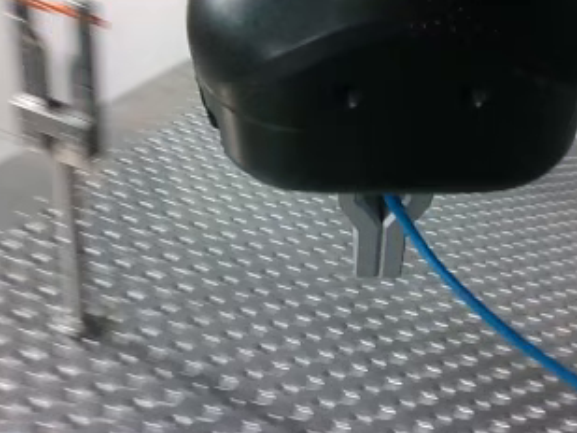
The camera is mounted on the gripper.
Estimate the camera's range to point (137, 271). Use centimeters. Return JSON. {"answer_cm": 34.7}
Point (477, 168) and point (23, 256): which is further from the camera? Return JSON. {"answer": "point (23, 256)"}
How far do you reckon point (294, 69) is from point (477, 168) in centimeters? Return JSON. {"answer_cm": 3.4}
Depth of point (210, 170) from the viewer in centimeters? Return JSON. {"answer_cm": 45.2}
